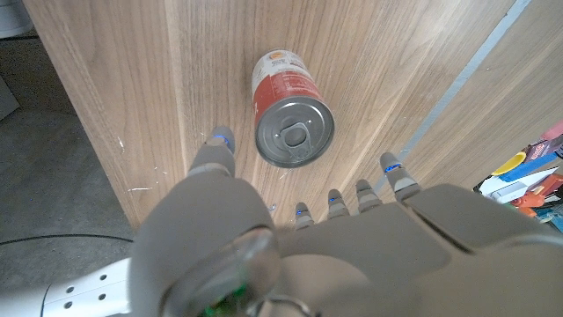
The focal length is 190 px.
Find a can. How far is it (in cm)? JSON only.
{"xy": [294, 120], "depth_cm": 15.5}
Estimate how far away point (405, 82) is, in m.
0.255
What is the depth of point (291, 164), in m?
0.183
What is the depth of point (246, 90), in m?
0.233
